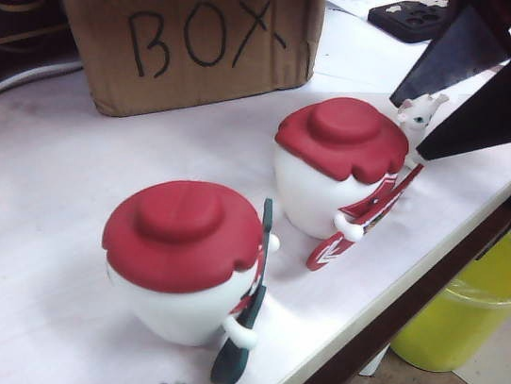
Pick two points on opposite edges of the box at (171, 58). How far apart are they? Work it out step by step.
Physical size ~ 19.1 cm
Endpoints: (82, 58), (314, 58)
Size in the image = 314 - 82 = 232 px
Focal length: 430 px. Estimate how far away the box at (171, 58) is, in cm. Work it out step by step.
Distance = focal length * physical size / size in the image = 430 * 19.1 / 232 = 35.4 cm
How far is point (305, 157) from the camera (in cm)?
20.9
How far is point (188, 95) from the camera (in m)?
0.359
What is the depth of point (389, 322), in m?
0.243
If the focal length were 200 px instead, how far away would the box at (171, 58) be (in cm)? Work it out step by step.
Distance = focal length * physical size / size in the image = 200 * 19.1 / 232 = 16.5 cm
